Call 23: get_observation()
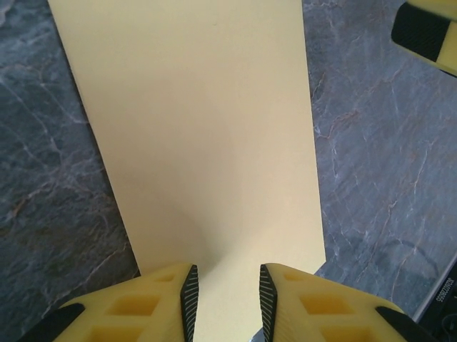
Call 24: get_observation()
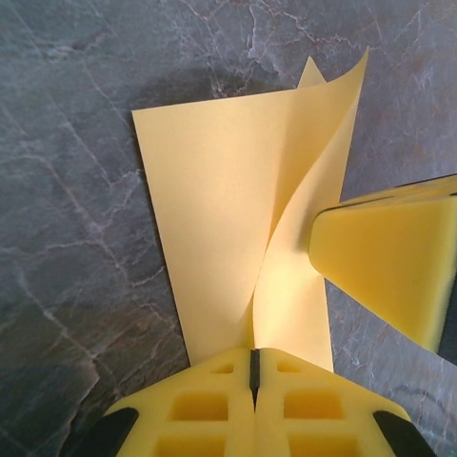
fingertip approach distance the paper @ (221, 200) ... 1.2 cm
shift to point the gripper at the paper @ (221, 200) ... left by 0.8 cm / up by 4.0 cm
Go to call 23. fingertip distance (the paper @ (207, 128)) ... 5.0 cm
